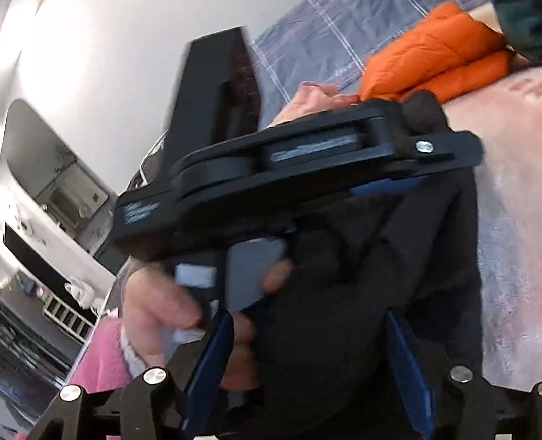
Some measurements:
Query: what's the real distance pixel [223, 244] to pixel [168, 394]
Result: 72 mm
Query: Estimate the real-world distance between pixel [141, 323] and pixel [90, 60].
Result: 1997 mm
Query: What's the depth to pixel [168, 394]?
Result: 74 mm
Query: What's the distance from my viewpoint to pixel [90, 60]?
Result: 1489 mm
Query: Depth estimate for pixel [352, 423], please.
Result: 128 mm
